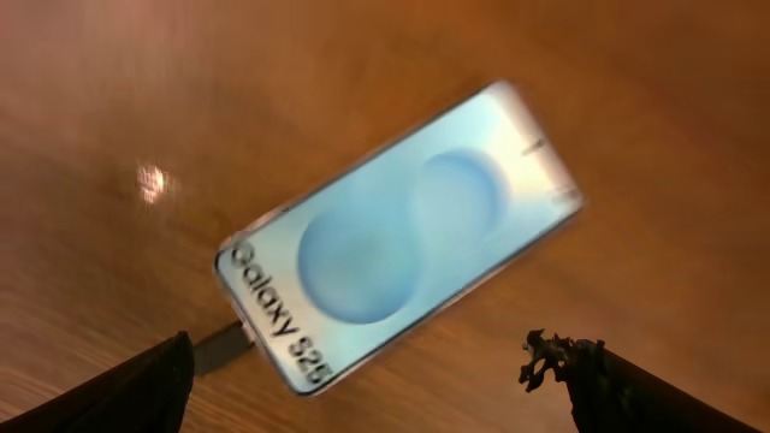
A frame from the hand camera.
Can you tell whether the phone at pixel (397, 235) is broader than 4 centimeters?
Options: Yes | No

Yes

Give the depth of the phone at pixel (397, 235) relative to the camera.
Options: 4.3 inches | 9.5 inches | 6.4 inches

6.4 inches

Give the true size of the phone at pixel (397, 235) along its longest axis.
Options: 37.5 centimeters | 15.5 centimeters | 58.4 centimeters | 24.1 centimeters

15.5 centimeters

